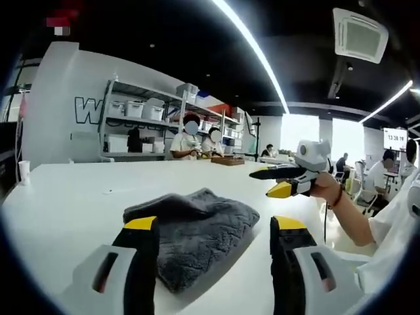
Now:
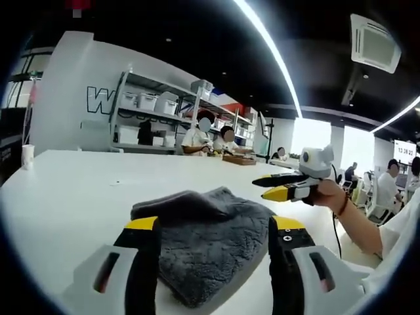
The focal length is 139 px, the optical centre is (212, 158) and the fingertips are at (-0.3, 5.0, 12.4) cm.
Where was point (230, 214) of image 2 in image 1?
[209, 212]
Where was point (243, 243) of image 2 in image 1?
[218, 237]
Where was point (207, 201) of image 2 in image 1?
[187, 202]
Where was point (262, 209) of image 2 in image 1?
[241, 206]
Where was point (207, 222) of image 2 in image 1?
[189, 220]
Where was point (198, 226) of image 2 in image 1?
[180, 223]
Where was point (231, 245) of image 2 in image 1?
[207, 239]
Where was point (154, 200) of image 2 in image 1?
[143, 203]
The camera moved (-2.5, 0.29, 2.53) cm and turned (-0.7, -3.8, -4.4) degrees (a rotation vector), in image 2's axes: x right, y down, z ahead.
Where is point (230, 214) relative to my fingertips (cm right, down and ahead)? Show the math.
Match in image 1: (209, 212)
Lens distortion: small
Without the rotation = (209, 212) rotated by (0.7, 3.8, 4.4) degrees = (214, 210)
Shift in x = 214 - 230 = -16 px
Pixels from centre = 214 - 212 = 2 px
Depth = (focal length * move right - pixels from centre * move ahead) / shift = (139 * (-2.5) - 2 * 2.53) / (-16) = (-347.5 - 5.06) / (-16) = -352.56 / (-16) = 22.0 cm
Right of the camera ≈ 3.0 cm
Down from the camera ≈ 9.5 cm
Offset = (right, down, depth) - fingertips = (3.0, 9.5, 22.0) - (-0.3, 5.0, 12.4) = (3.3, 4.5, 9.6) cm
Is that point where the fingertips would close? no
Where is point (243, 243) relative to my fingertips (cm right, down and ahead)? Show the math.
Match in image 1: (218, 237)
Lens distortion: too large to triangulate
Estimated depth ≈ 14.3 cm
Right of the camera ≈ 3.7 cm
Down from the camera ≈ 10.4 cm
Offset = (right, down, depth) - fingertips = (3.7, 10.4, 14.3) - (-0.3, 5.0, 12.4) = (4.0, 5.4, 1.9) cm
Is that point where the fingertips would close? no
